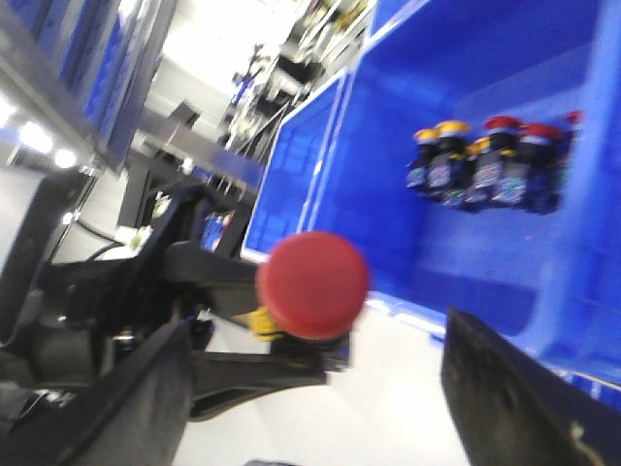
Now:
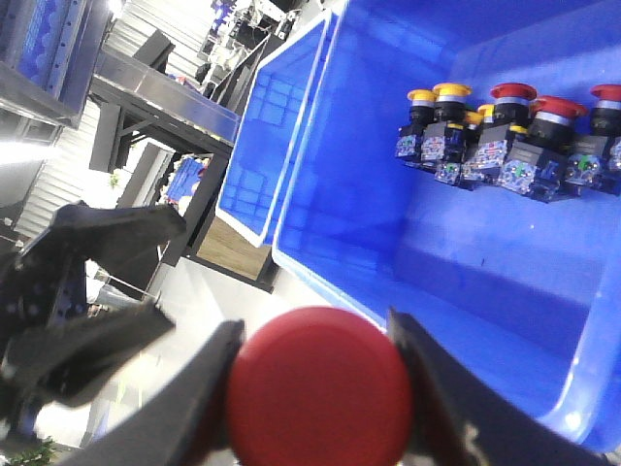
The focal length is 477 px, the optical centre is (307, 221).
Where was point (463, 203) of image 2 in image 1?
[468, 225]
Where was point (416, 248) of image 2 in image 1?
[430, 268]
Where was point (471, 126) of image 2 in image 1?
[470, 158]
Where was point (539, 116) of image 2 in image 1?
[524, 140]
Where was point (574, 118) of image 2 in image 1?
[554, 141]
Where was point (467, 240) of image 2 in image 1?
[474, 256]
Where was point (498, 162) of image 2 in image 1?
[494, 180]
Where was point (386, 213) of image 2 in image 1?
[401, 240]
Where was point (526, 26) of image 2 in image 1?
[513, 74]
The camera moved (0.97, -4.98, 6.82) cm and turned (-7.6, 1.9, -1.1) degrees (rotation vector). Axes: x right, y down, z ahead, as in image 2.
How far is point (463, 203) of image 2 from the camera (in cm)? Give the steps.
In image 1: (468, 225)
Lens distortion: small
Corrected for the turn = (468, 225) rotated by (7.6, -1.9, 1.1) degrees = (452, 165)
Disparity in y = 165 - 203 = -38 px
Pixels from centre = 165 - 221 = -56 px
Depth = (focal length × move down - pixels from centre × move ahead) / disparity = (477 × (-4.98) - (-56) × 6.82) / (-38) = (-2375.46 - (-381.92)) / (-38) = -1993.54 / (-38) = 52.5 cm
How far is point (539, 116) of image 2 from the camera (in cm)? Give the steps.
In image 1: (524, 140)
Lens distortion: small
Corrected for the turn = (524, 140) rotated by (7.6, -1.9, 1.1) degrees = (514, 79)
Disparity in y = 79 - 116 = -37 px
Pixels from centre = 79 - 221 = -142 px
Depth = (focal length × move down - pixels from centre × move ahead) / disparity = (477 × (-4.98) - (-142) × 6.82) / (-37) = (-2375.46 - (-968.44)) / (-37) = -1407.02 / (-37) = 38.0 cm
